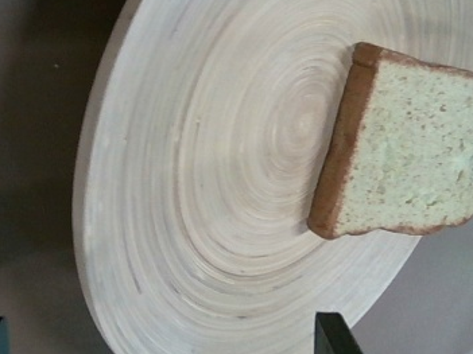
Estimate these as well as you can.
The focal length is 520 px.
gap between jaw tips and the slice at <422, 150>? 0.224 m
